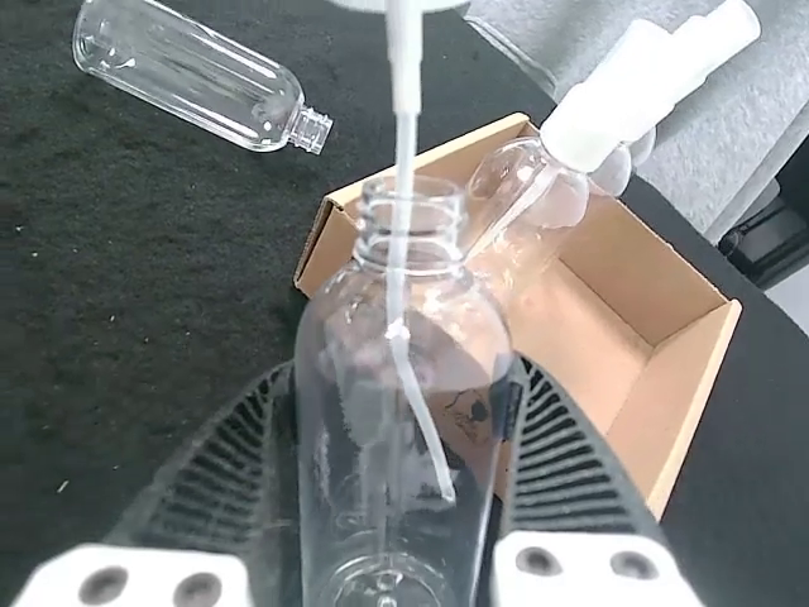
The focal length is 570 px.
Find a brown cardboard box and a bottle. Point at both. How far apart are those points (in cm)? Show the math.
Brown cardboard box: at (627, 325), depth ≈ 31.3 cm
Bottle: at (139, 44), depth ≈ 23.9 cm
Offset across the image ≈ 26.1 cm
Depth offset = 31.3 - 23.9 = 7.4 cm
Straight-line distance = sqrt(offset across the image^2 + depth offset^2) = sqrt(26.1^2 + 7.4^2) = 27.1 cm
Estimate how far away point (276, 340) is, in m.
0.22
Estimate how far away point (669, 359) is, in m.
0.28
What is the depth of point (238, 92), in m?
0.25
